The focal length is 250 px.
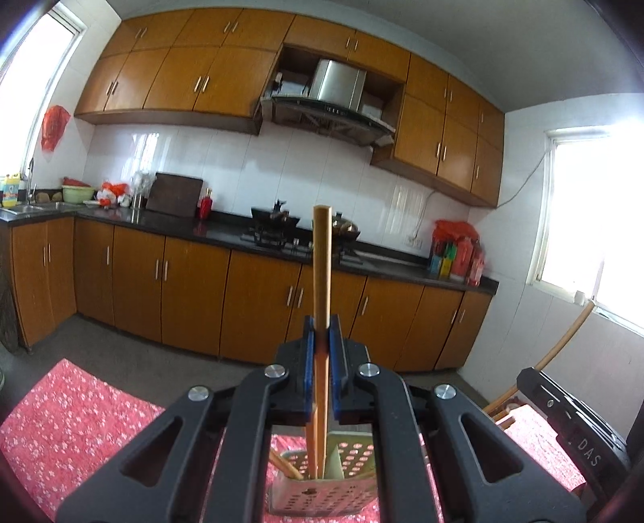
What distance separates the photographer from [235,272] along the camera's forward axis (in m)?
1.238

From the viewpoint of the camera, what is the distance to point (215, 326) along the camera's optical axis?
1283mm

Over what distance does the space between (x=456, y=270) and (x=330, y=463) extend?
6.255ft

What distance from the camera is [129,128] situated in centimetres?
136.8

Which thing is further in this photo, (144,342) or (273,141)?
(273,141)

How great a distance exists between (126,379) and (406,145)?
2198 millimetres

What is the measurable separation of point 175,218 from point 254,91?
3.164 feet

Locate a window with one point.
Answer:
[595,221]

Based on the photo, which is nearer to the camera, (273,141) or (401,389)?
(401,389)

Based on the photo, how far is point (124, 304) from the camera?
1.135 m

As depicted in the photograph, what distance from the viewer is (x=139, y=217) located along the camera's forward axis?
1220 millimetres

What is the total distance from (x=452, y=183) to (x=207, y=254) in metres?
1.706

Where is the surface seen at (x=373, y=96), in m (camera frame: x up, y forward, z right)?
(1.385, 1.697, 0.434)

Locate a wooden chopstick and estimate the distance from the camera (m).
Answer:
(322, 274), 0.100 m

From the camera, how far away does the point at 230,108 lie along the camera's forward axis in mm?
1208

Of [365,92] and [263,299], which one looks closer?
[263,299]

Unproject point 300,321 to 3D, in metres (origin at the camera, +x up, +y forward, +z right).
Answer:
(-0.334, 1.373, -0.118)

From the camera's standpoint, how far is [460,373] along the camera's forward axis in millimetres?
1776

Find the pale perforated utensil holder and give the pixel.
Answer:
[322,488]

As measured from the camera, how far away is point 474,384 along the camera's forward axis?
158.4 cm

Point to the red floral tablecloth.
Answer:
[68, 419]
